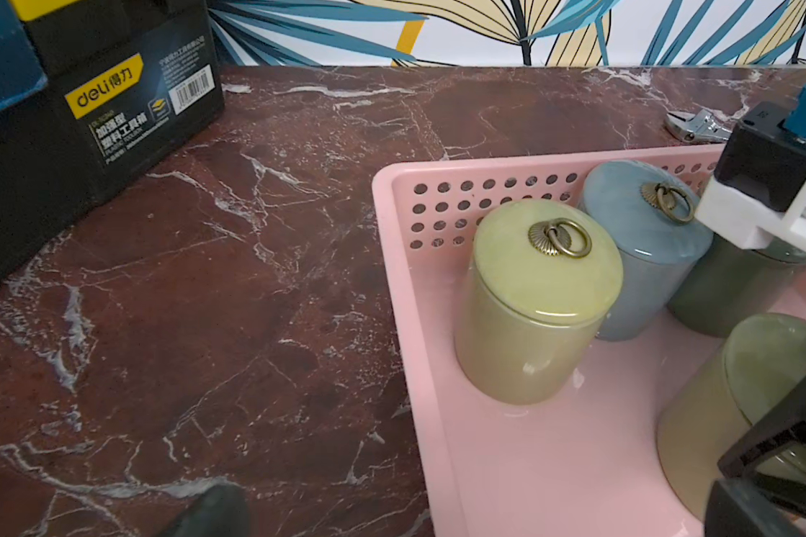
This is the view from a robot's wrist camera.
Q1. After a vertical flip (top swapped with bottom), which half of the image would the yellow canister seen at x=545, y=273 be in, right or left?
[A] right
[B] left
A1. A

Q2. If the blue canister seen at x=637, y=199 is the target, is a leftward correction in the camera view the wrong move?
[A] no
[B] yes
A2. B

